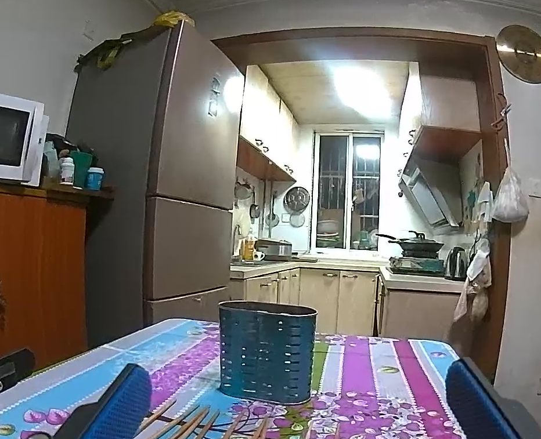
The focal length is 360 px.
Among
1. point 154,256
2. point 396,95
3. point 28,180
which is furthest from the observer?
point 396,95

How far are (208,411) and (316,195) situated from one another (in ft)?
11.928

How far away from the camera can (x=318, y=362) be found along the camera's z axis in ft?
2.181

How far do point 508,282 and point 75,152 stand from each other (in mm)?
1850

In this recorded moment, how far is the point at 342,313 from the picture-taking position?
3.271 meters

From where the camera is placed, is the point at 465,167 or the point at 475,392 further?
the point at 465,167

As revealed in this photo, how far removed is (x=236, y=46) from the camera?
188.2 centimetres

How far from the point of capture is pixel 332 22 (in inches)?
67.66

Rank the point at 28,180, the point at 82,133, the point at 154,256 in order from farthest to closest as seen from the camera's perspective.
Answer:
the point at 82,133, the point at 154,256, the point at 28,180

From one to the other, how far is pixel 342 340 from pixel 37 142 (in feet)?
3.298

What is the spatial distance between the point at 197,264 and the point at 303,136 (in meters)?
2.920

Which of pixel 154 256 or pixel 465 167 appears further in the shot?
pixel 465 167

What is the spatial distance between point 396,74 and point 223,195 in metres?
1.854

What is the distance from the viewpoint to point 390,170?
3.754m

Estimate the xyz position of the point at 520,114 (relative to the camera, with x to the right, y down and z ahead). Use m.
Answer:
(1.220, -0.575, 1.403)

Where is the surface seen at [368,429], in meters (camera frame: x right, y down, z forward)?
(0.125, 0.271, 0.392)

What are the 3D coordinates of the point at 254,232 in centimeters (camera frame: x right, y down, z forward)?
(-16.4, 13.6, 367.0)

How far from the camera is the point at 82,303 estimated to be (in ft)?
3.623

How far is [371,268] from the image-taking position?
3193 millimetres

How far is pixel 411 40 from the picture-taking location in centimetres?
161.6

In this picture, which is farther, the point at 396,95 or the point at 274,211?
the point at 274,211

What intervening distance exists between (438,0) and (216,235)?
1.747 meters

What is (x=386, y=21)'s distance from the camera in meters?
1.636
